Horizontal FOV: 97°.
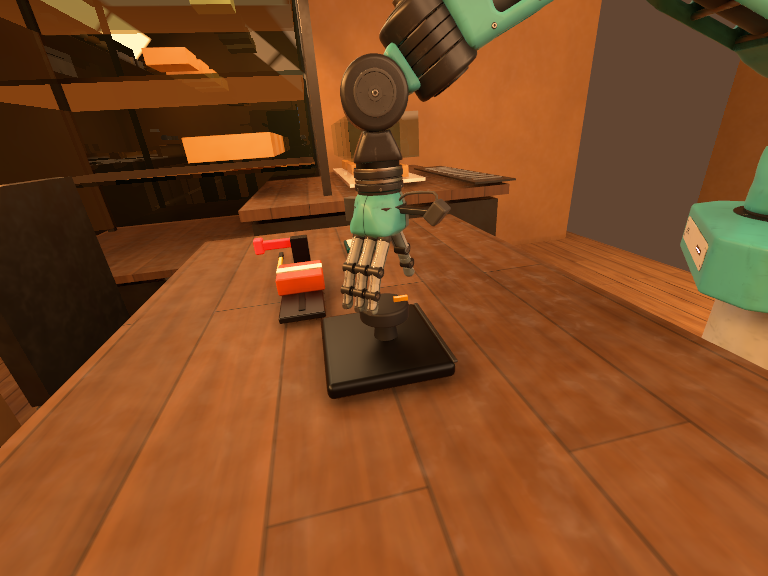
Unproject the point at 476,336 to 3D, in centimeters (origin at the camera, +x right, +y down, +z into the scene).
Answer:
(14.1, 7.4, 51.9)

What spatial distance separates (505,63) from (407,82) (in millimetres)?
2948

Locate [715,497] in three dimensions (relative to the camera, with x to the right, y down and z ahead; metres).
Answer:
(0.270, 0.171, 0.278)

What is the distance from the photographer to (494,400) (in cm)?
39.4

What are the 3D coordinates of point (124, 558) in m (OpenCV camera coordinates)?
(-0.202, 0.210, 0.265)

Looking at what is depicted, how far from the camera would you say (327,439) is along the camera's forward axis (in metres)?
0.358

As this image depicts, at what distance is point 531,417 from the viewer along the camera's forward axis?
367 millimetres

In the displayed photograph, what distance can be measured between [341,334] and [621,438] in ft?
1.135

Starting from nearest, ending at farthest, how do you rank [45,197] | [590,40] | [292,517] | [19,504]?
[292,517], [19,504], [45,197], [590,40]

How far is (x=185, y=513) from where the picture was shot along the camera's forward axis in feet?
0.968

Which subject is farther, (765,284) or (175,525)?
(765,284)

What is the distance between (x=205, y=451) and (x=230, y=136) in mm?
1277

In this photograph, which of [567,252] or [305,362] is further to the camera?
[567,252]

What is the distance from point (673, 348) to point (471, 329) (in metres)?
0.265

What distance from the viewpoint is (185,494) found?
31.1cm

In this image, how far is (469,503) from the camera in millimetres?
287

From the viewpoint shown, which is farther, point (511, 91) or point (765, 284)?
point (511, 91)

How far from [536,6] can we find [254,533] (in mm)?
543

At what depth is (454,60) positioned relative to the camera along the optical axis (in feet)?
1.122

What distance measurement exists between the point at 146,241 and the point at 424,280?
1739 mm

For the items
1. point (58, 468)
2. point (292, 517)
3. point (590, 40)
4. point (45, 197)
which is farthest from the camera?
point (590, 40)

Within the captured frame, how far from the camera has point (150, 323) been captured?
2.065 feet

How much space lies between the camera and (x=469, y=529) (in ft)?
0.880
